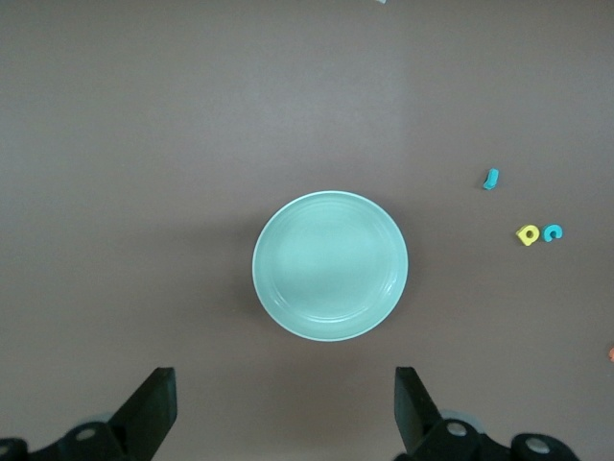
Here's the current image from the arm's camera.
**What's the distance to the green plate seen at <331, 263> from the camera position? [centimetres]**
49

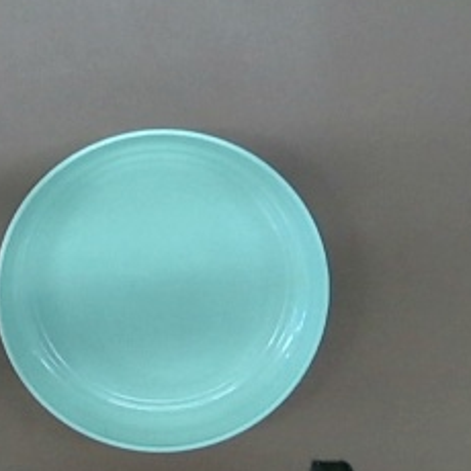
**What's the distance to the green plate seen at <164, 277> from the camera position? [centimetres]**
49

